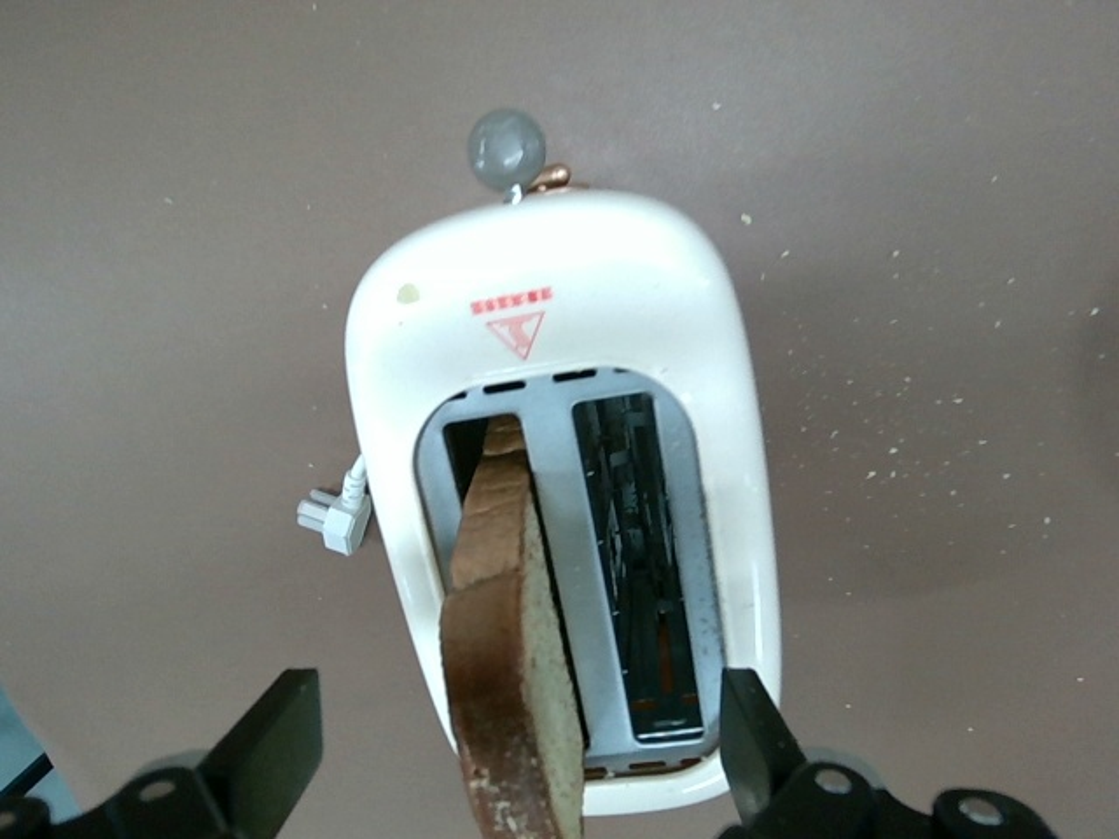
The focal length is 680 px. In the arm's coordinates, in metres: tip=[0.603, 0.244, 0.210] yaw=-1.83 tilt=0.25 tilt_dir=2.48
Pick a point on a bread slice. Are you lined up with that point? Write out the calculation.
Bread slice: at (511, 694)
Where the gripper would land: (522, 683)
Offset right in the image ≈ -0.002 m
Offset up in the image ≈ 0.003 m
Image right, in the arm's axes = (cos(yaw), sin(yaw)) = (cos(-1.83), sin(-1.83)) = (-0.256, -0.967)
Image up, in the arm's axes = (-sin(yaw), cos(yaw)) = (0.967, -0.256)
Move = offset right × image right + offset up × image up = -0.002 × (-0.256, -0.967) + 0.003 × (0.967, -0.256) = (0.003, 0.001) m
Goal = tip + move = (0.603, 0.244) + (0.003, 0.001) = (0.606, 0.245) m
Length of the move = √(0.003² + 0.001²) = 0.003 m
Lined up (within 0.02 m)? 0.003 < 0.02, so yes
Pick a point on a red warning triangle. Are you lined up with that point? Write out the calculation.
Red warning triangle: at (518, 331)
Where the gripper would land: (522, 683)
Offset right in the image ≈ -0.009 m
Offset up in the image ≈ 0.075 m
Image right, in the arm's axes = (cos(yaw), sin(yaw)) = (cos(-1.83), sin(-1.83)) = (-0.256, -0.967)
Image up, in the arm's axes = (-sin(yaw), cos(yaw)) = (0.967, -0.256)
Move = offset right × image right + offset up × image up = -0.009 × (-0.256, -0.967) + 0.075 × (0.967, -0.256) = (0.075, -0.010) m
Goal = tip + move = (0.603, 0.244) + (0.075, -0.010) = (0.678, 0.234) m
Length of the move = √(0.075² + (-0.010)²) = 0.076 m
Lined up (within 0.02 m)? 0.076 ≥ 0.02, so no
